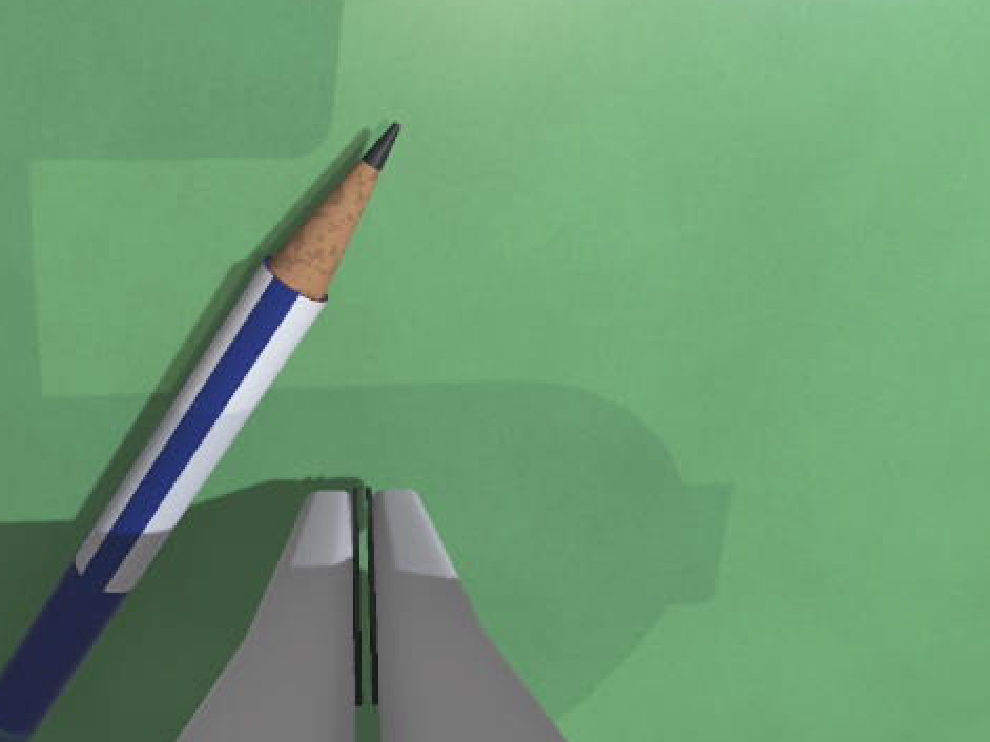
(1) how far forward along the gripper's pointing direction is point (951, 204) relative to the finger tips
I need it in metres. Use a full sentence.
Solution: The approach-axis offset between the TCP and point (951, 204) is 0.01 metres.
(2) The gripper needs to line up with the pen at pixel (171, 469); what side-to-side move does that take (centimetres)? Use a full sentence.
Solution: Lining my fingers up with the pen at pixel (171, 469) takes a sideways move of 2 centimetres to the left.
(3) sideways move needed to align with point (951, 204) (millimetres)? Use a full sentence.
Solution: Centering the tool tip on point (951, 204) calls for a sideways translation of 74 millimetres to the right.
